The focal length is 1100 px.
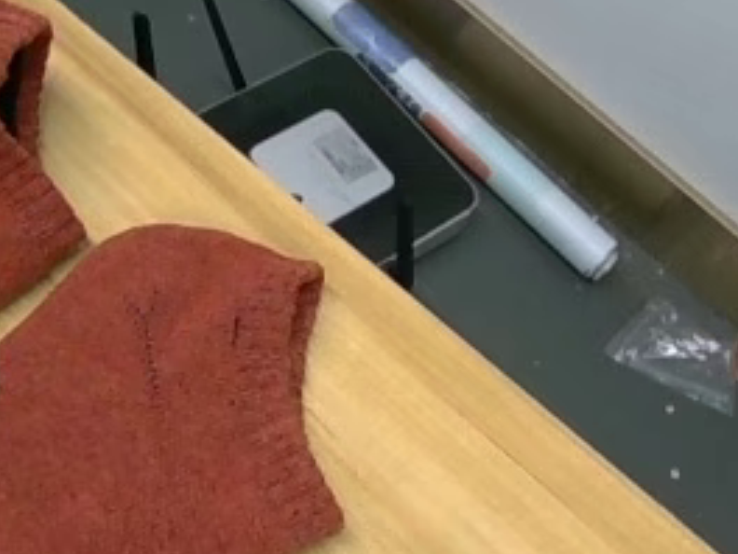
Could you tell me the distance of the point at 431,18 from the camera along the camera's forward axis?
45.19 inches

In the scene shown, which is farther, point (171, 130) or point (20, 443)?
point (171, 130)

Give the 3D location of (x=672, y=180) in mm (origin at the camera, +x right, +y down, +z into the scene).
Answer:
(287, -93, 1063)

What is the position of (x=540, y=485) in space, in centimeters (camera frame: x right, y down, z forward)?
(4.2, 5.1, 27.3)

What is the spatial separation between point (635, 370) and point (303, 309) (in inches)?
32.19

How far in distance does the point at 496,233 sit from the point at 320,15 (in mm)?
294

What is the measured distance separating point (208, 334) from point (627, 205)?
0.904m

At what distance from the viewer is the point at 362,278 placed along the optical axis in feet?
0.957

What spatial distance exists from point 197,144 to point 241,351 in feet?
0.223

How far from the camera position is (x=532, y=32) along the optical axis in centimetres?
109.2

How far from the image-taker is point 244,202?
0.296 m

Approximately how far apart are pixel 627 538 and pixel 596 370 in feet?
2.572

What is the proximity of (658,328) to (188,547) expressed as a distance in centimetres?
89.5

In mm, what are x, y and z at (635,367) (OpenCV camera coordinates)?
(249, 85, 1051)

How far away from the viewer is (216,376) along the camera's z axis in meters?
0.264

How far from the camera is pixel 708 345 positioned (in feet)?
3.544

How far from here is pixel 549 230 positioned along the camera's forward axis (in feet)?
3.575

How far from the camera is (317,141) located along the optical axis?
106.0cm

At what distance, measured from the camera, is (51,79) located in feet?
0.997
